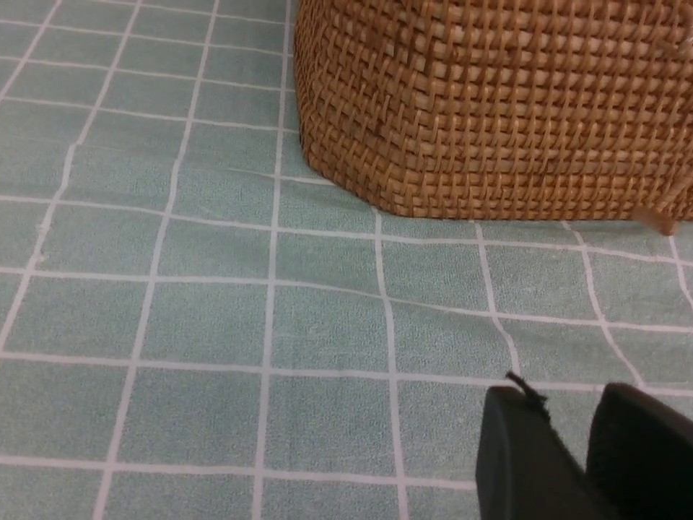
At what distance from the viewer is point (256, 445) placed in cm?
21.0

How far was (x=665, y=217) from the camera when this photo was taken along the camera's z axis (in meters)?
0.32

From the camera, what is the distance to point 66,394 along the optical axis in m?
0.21

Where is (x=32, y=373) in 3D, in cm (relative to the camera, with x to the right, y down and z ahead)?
(-10.5, 3.8, 21.3)

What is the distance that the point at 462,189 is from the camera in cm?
29.5

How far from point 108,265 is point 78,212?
0.04m

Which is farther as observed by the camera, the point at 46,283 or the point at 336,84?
the point at 336,84

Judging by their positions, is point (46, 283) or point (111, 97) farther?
point (111, 97)

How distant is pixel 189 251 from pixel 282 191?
0.06 meters

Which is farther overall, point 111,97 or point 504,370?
point 111,97

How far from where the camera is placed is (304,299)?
25.8cm

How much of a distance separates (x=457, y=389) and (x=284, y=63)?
236mm

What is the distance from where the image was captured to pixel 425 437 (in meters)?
0.22

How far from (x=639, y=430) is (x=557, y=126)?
7.79 inches

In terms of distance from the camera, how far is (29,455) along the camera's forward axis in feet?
0.64

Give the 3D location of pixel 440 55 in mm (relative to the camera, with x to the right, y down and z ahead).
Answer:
(36, -78, 252)

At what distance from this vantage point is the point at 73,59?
14.02 inches
